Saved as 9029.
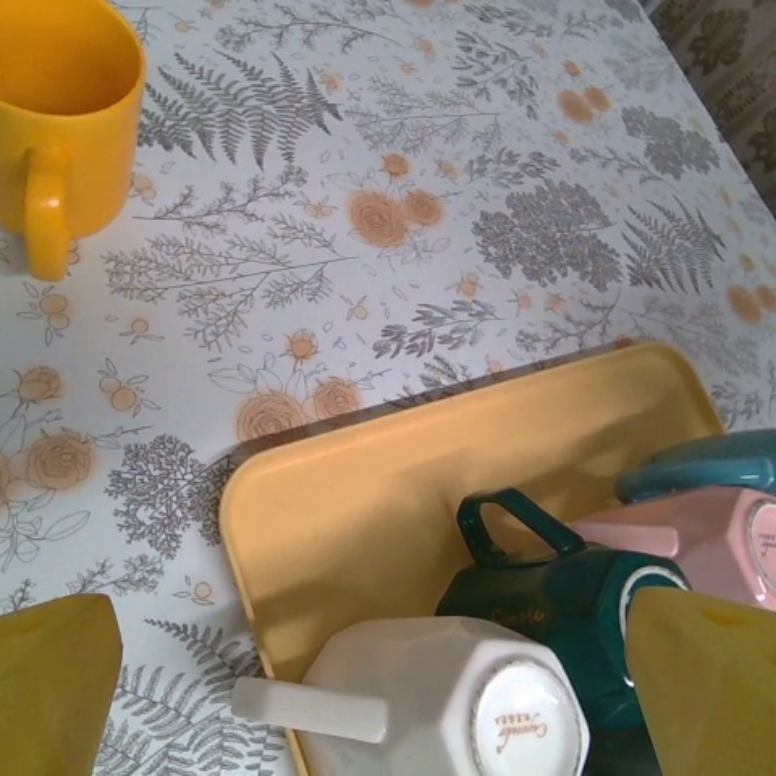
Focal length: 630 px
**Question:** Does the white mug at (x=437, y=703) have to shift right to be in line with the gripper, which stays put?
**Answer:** nope

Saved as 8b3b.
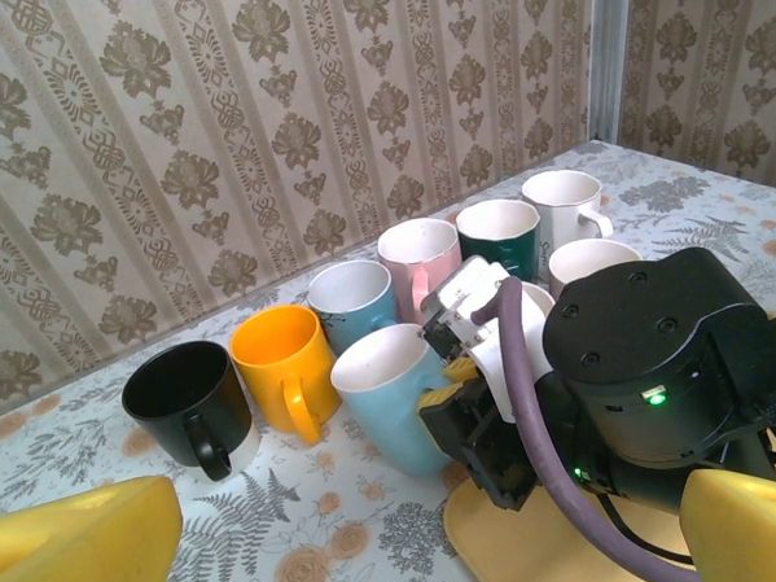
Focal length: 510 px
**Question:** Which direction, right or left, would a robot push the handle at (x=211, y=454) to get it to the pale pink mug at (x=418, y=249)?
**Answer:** right

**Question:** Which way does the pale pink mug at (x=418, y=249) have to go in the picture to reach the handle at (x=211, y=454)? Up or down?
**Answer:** down

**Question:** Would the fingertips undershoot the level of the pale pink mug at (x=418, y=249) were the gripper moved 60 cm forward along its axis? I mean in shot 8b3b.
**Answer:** nope

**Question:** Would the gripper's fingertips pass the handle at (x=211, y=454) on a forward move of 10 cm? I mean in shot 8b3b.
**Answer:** nope

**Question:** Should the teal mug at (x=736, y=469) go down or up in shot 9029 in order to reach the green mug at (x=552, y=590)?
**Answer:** down

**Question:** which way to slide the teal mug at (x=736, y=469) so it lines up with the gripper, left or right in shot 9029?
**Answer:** left

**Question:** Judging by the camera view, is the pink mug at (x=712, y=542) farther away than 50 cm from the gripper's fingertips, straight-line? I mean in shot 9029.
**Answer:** nope

